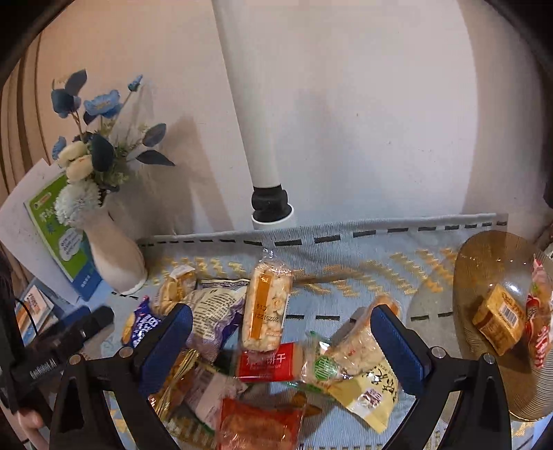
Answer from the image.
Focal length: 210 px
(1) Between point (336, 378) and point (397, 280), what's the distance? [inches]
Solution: 5.6
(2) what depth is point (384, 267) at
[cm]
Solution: 22.4
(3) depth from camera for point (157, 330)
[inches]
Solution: 3.0
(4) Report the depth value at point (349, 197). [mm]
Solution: 261
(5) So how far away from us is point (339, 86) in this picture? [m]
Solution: 0.180
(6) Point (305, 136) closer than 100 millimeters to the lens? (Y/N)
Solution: N
